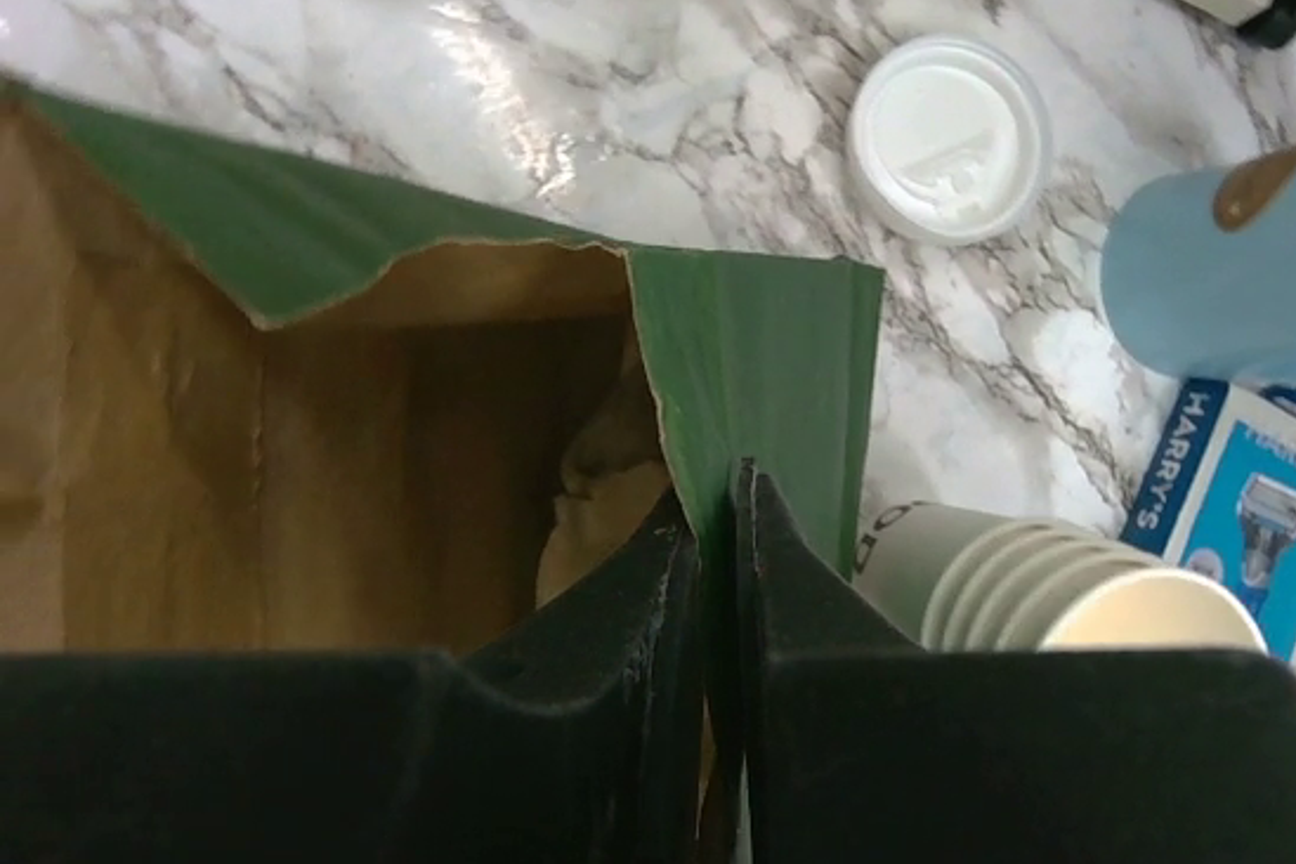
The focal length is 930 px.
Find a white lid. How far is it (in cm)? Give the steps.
Position in the image: (947, 121)
Edges: (875, 69), (1020, 214)
Size in pixels = √((1020 − 875)² + (214 − 69)²) = 205 px
Real size ≈ 9.1 cm
Distance from the camera = focal length × real size ÷ size in pixels = 930 × 9.1 ÷ 205 = 41.3 cm
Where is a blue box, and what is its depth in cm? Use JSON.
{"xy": [1252, 499], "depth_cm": 46.2}
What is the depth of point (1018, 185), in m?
0.418
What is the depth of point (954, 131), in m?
0.417
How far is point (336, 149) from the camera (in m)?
0.365
